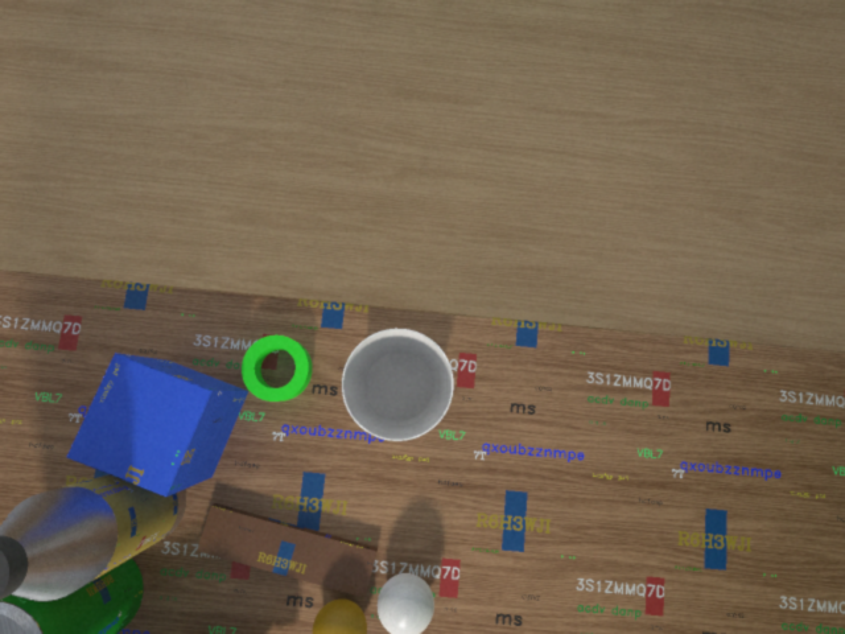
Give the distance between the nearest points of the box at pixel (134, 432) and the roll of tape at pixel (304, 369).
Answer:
roughly 5 mm
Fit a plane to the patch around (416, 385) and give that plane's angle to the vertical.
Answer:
roughly 90°
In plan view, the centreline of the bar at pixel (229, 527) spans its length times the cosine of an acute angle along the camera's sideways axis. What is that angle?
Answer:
roughly 15°
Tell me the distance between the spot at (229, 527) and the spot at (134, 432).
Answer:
roughly 115 mm
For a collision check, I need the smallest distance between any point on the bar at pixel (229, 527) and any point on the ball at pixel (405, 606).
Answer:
roughly 11 mm
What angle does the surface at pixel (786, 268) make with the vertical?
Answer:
roughly 90°
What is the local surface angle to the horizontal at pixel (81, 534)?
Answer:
roughly 64°
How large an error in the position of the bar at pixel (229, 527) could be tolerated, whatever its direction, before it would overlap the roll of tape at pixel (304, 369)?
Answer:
roughly 88 mm
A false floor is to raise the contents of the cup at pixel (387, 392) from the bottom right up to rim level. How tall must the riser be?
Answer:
roughly 91 mm
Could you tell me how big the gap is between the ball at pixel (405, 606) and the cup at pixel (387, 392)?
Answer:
roughly 107 mm
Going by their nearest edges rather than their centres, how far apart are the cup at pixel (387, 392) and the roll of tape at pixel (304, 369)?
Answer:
roughly 40 mm
